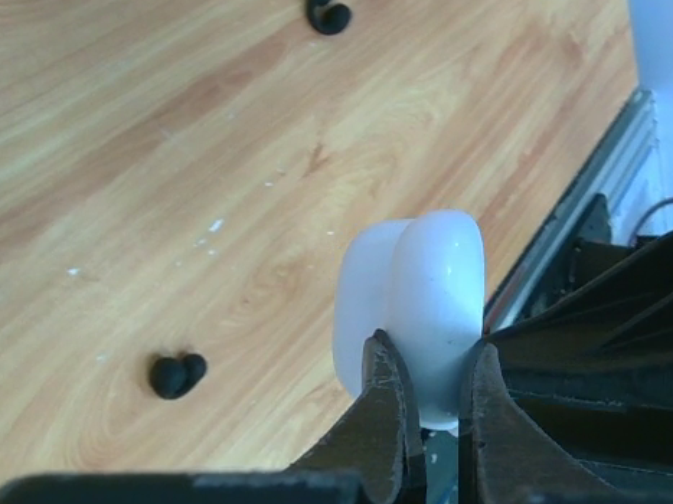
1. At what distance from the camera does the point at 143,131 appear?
From the lens, the point at 143,131 is about 29.5 cm away.
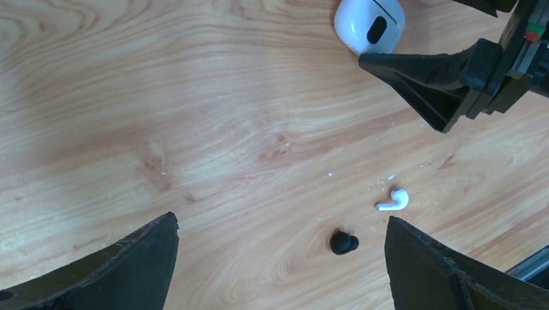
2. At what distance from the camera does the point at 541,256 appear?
From the lens, the point at 541,256 is about 55.4 cm away.
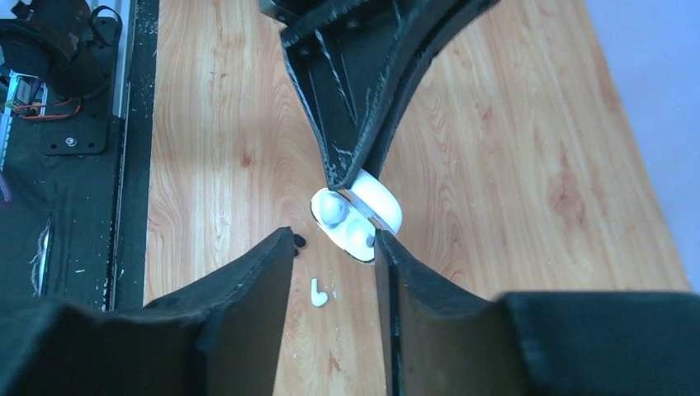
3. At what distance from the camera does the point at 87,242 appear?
From the lens, the point at 87,242 is about 39.5 cm away.
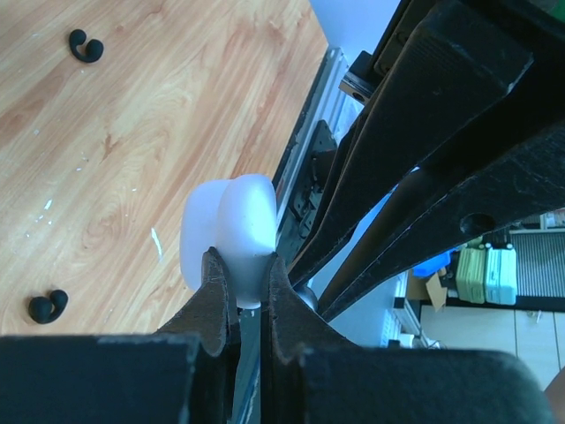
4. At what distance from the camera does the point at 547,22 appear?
From the lens, the point at 547,22 is about 7.7 cm away.
